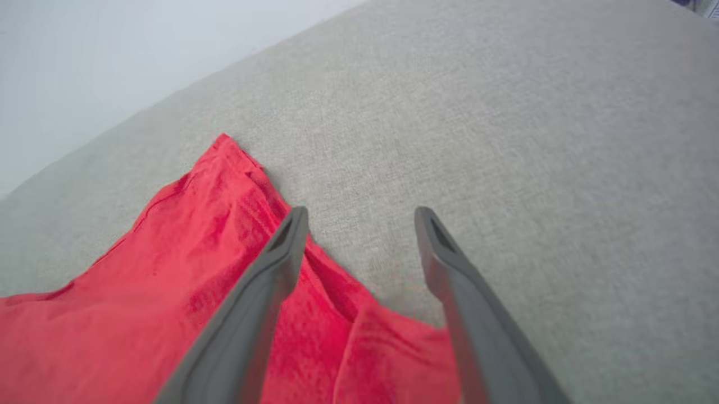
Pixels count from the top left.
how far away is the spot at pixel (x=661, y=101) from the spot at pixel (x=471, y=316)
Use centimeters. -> 20.8
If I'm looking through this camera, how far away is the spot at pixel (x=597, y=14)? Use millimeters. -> 219
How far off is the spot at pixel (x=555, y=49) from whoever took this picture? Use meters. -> 0.210
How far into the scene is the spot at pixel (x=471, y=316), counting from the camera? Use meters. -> 0.068
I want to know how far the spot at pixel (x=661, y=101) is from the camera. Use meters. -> 0.161
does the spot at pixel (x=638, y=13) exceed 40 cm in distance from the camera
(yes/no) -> No.
